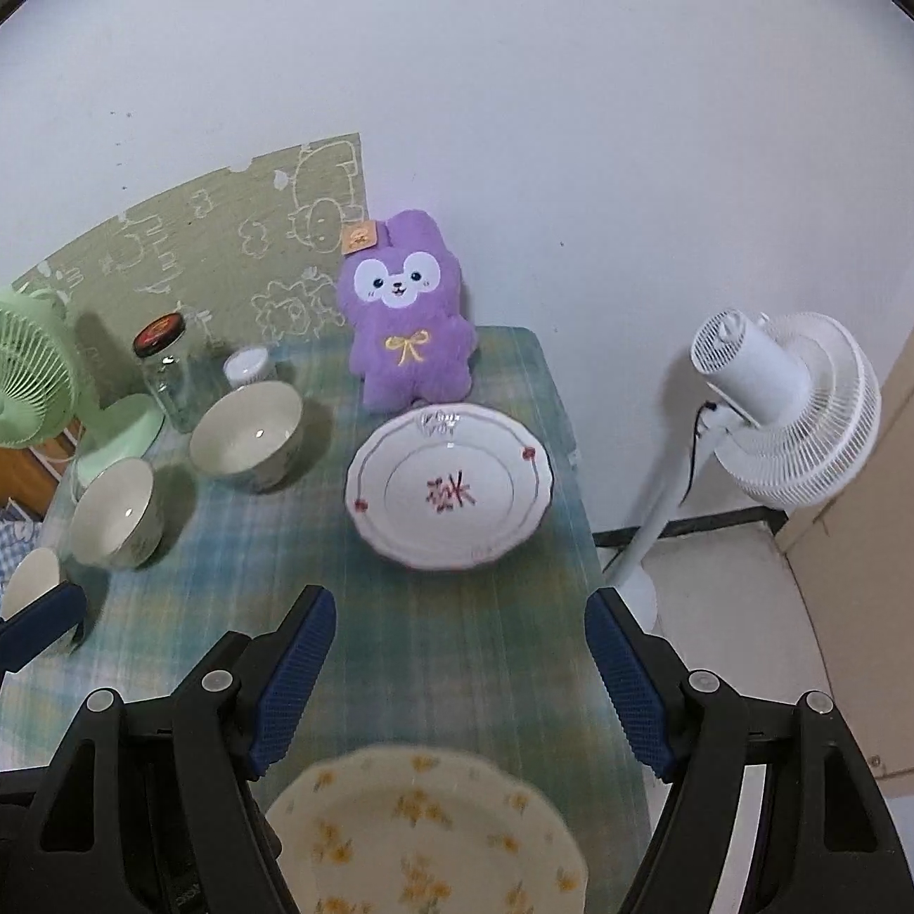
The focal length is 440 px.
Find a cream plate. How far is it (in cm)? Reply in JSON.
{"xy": [448, 486], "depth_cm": 39.6}
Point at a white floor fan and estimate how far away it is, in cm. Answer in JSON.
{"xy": [796, 423], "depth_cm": 42.7}
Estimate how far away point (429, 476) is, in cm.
40.2
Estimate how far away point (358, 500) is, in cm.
36.0
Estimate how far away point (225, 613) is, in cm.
33.2
